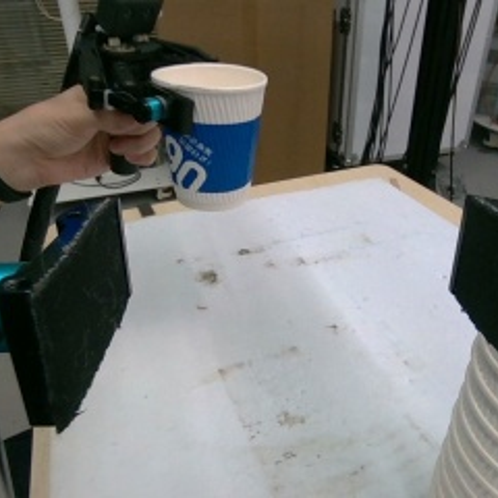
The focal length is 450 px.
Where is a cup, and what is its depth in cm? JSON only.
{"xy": [210, 154], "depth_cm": 31.1}
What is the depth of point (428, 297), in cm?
47.1
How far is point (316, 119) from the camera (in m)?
2.129
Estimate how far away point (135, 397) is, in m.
0.372
